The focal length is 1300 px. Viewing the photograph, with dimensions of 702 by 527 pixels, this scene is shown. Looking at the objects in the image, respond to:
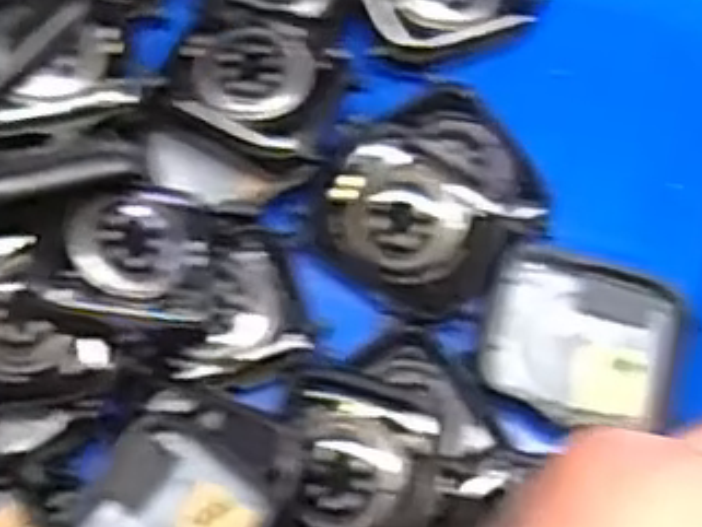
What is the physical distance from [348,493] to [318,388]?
23mm

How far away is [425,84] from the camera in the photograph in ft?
1.056

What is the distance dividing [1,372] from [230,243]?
0.060m

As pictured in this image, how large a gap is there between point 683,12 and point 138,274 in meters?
0.149

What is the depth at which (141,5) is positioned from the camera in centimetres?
32.8

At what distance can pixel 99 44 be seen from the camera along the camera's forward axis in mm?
295

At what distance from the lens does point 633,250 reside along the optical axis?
320 millimetres

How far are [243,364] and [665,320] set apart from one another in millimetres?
97

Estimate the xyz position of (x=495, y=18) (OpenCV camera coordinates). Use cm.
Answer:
(3.6, -6.1, 32.2)

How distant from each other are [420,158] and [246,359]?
0.061 meters

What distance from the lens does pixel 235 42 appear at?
30.6 cm

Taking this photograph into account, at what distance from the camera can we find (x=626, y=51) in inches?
12.86

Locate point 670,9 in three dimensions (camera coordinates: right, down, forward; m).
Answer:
(0.078, -0.063, 0.324)

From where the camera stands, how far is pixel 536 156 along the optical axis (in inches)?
12.98

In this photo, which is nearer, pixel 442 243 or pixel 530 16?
pixel 442 243

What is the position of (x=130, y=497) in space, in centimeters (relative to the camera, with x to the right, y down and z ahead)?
(-4.8, 5.0, 28.4)

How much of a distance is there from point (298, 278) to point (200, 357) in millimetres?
31

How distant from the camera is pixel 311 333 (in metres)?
0.304

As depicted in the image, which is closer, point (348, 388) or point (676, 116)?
point (348, 388)

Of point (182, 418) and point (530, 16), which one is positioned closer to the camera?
point (182, 418)

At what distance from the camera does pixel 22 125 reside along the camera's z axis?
28.6cm
